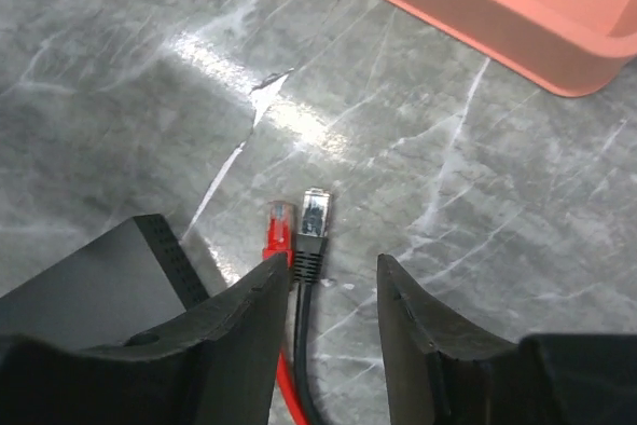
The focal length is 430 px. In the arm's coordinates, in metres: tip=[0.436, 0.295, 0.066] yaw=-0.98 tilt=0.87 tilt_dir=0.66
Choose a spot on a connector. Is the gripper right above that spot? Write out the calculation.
Connector: pixel (312, 241)
Going straight down, the gripper lands at: (344, 251)
Error right in the picture ≈ -0.013 m
Error up in the picture ≈ 0.005 m
Picture right, in the arm's axes = (cos(yaw), sin(yaw)) = (cos(-0.98), sin(-0.98)) = (0.557, -0.830)
Picture up, in the arm's axes = (-sin(yaw), cos(yaw)) = (0.830, 0.557)
Move = error right × picture right + error up × picture up = -0.013 × (0.557, -0.830) + 0.005 × (0.830, 0.557) = (-0.003, 0.014) m
New position = tip + move = (0.436, 0.295) + (-0.003, 0.014) = (0.433, 0.309) m
Distance to move = √((-0.003)² + 0.014²) = 0.014 m
Lined up (within 0.02 m)? 0.014 < 0.02, so yes
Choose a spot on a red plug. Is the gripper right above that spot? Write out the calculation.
Red plug: pixel (280, 222)
Going straight down, the gripper lands at: (344, 251)
Error right in the picture ≈ -0.027 m
Error up in the picture ≈ 0.013 m
Picture right, in the arm's axes = (cos(yaw), sin(yaw)) = (cos(-0.98), sin(-0.98)) = (0.557, -0.830)
Picture up, in the arm's axes = (-sin(yaw), cos(yaw)) = (0.830, 0.557)
Move = error right × picture right + error up × picture up = -0.027 × (0.557, -0.830) + 0.013 × (0.830, 0.557) = (-0.004, 0.030) m
New position = tip + move = (0.436, 0.295) + (-0.004, 0.030) = (0.432, 0.325) m
Distance to move = √((-0.004)² + 0.030²) = 0.030 m
Lined up (within 0.02 m)? 0.030 ≥ 0.02, so no
